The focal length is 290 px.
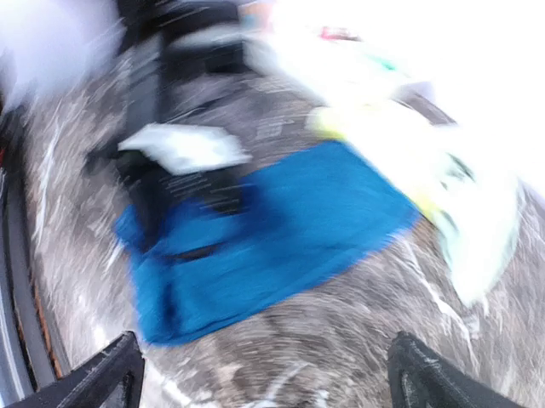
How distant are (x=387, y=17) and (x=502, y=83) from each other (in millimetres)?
302

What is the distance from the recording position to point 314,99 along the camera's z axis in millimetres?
455

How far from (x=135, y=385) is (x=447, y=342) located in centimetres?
28.2

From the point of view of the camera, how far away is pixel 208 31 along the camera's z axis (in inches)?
7.37

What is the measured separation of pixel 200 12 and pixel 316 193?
21.3cm

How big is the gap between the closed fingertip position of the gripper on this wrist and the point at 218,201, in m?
0.09

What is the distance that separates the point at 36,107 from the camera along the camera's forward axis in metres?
0.39

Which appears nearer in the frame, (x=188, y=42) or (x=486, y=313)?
(x=188, y=42)

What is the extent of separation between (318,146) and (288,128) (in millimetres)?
60

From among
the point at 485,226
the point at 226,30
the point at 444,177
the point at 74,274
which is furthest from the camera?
the point at 444,177

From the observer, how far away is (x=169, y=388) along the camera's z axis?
19.0 centimetres

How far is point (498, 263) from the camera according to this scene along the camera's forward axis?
0.27 meters

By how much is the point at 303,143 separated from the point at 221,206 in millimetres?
241

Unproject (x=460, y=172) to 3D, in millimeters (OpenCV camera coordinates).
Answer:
(251, -42, 315)

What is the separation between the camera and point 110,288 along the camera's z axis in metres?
0.23

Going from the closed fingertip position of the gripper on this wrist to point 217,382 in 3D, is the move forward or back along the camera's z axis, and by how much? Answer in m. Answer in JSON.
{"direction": "forward", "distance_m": 0.105}

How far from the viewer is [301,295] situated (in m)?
0.25

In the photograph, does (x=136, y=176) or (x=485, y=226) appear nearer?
(x=136, y=176)

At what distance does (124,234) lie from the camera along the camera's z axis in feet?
0.88

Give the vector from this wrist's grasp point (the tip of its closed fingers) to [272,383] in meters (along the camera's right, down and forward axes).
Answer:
(0.006, 0.091, 0.109)

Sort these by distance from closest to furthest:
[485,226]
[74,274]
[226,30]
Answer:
[226,30] → [74,274] → [485,226]

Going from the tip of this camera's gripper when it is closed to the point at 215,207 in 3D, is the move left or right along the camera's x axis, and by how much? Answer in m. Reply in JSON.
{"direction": "left", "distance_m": 0.029}

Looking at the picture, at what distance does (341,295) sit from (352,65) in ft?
1.08

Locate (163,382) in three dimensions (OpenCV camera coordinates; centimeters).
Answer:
(-8.0, 14.1, 19.3)

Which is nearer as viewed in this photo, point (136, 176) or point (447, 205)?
point (136, 176)

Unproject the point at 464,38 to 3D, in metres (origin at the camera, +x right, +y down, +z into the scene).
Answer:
(0.393, -0.326, 0.415)

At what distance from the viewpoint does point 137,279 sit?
238 millimetres
